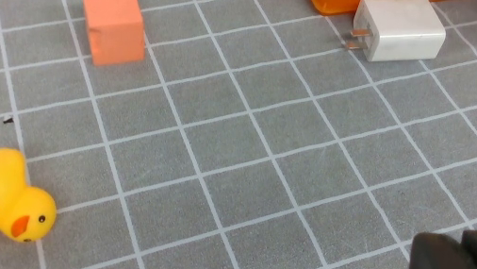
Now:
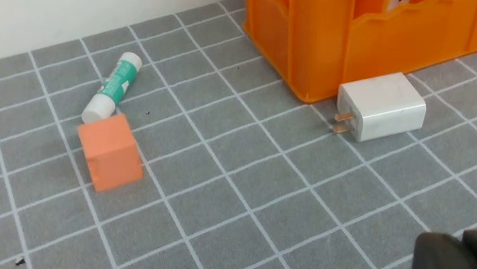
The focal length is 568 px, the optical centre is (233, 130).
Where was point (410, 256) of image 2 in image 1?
[402, 179]
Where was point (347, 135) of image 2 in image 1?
[358, 53]
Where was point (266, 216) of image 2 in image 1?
[265, 118]
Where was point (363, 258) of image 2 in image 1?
[355, 173]
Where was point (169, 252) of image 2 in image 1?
[162, 137]
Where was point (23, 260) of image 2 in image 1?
[11, 120]
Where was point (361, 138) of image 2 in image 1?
[373, 58]
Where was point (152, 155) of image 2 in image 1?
[155, 39]
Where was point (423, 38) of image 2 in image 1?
out of view
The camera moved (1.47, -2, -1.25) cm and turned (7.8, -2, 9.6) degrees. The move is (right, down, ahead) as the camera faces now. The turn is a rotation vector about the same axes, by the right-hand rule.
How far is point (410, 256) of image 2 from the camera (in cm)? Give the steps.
In image 1: (402, 179)
Lens distortion: small
With the camera's turn undone = (402, 179) rotated by (-7.8, 2, -9.6) degrees = (440, 227)
Disparity in x = 440 - 410 = 30 px
Pixels from centre = 440 - 233 = 207 px
Depth = (focal length * move right - pixels from centre * move ahead) / disparity = (568 * 1.47 - 207 * (-1.25)) / 30 = (834.96 - (-258.75)) / 30 = 1093.71 / 30 = 36.5 cm
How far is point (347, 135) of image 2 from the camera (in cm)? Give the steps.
In image 1: (358, 53)
Lens distortion: small
With the camera's turn undone = (358, 53) rotated by (-7.8, 2, -9.6) degrees = (369, 109)
Disparity in y = 109 - 135 = -26 px
Pixels from centre = 109 - 130 = -21 px
Depth = (focal length * move down - pixels from centre * move ahead) / disparity = (568 * (-2) - (-21) * (-1.25)) / (-26) = (-1136 - 26.25) / (-26) = -1162.25 / (-26) = 44.7 cm
